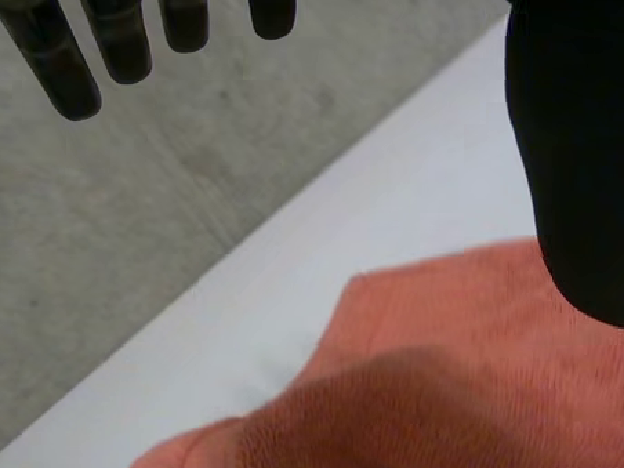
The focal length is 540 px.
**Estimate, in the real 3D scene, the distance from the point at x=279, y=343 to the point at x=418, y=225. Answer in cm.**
14.1

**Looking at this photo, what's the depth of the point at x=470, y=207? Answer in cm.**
40.3

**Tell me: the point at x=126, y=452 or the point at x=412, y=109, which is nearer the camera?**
point at x=126, y=452

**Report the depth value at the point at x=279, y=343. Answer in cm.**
39.8

